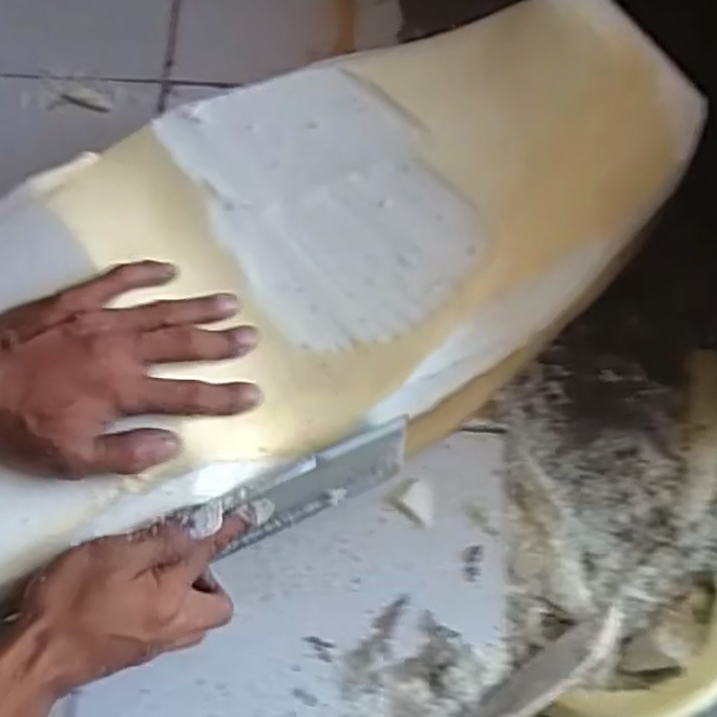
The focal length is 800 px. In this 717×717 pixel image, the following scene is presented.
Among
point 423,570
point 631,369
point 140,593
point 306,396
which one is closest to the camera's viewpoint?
point 140,593

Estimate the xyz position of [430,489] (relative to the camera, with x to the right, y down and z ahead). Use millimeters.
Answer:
(50, 96, 585)

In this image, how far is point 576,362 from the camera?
650 millimetres

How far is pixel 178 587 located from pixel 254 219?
0.795 ft

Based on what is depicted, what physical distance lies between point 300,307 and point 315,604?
8.10 inches

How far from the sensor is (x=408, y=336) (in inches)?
19.82

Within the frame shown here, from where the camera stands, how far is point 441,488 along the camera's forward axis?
1.923ft

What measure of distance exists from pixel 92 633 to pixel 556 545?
1.091 ft

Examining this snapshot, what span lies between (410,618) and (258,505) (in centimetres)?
15.0

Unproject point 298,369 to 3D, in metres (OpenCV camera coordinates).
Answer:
(-0.039, 0.008, 0.503)

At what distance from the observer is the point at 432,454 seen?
1.955 feet

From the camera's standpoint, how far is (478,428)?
60.4 cm

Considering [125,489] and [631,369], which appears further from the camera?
[631,369]

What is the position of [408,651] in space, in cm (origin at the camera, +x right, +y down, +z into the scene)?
(3.3, 20.0, 53.9)

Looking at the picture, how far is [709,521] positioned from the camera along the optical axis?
0.599 metres

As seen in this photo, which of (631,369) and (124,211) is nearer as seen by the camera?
(124,211)

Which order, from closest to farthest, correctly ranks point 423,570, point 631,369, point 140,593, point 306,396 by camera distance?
point 140,593 < point 306,396 < point 423,570 < point 631,369

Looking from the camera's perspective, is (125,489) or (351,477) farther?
(351,477)

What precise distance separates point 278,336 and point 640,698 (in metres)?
0.328

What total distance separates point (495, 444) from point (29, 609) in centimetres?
34.8

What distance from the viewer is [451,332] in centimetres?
50.7

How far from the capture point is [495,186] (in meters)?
0.534

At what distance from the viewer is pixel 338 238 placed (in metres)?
0.530
